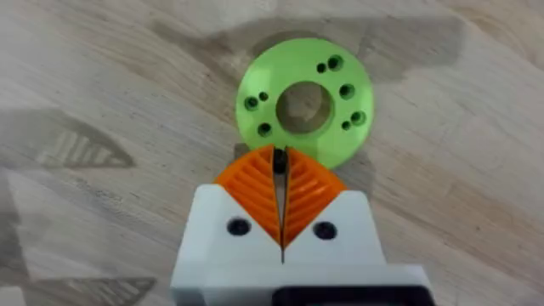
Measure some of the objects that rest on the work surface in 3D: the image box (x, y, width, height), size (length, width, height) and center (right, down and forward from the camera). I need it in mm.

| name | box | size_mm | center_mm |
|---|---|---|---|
| green disc with holes | [235, 38, 139, 130] | [88, 76, 20] | [23, -36, 210] |

